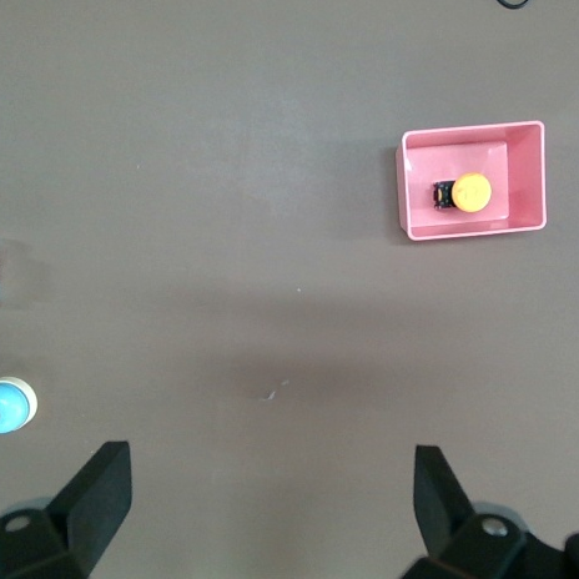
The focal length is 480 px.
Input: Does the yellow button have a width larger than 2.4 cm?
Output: yep
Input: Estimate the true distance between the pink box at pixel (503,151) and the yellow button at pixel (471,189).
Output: around 10.9 cm
